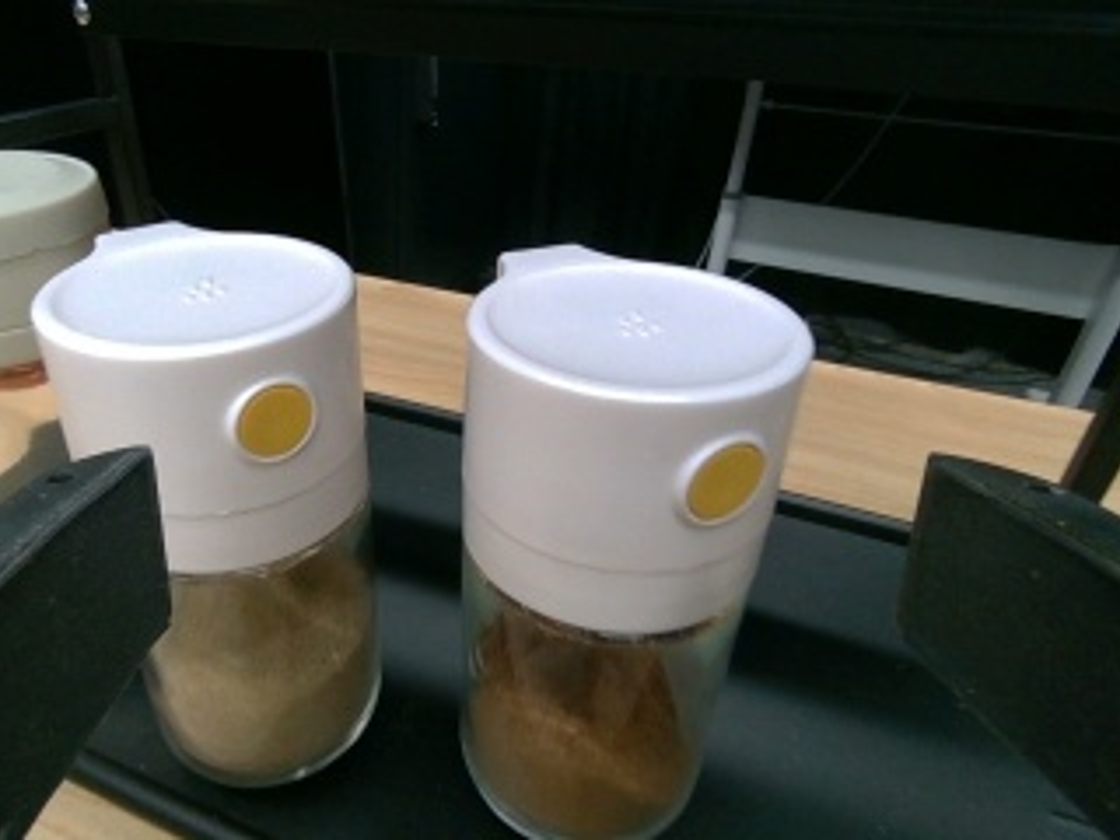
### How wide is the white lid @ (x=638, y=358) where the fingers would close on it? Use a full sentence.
For the white lid @ (x=638, y=358), the width is 5.2cm.

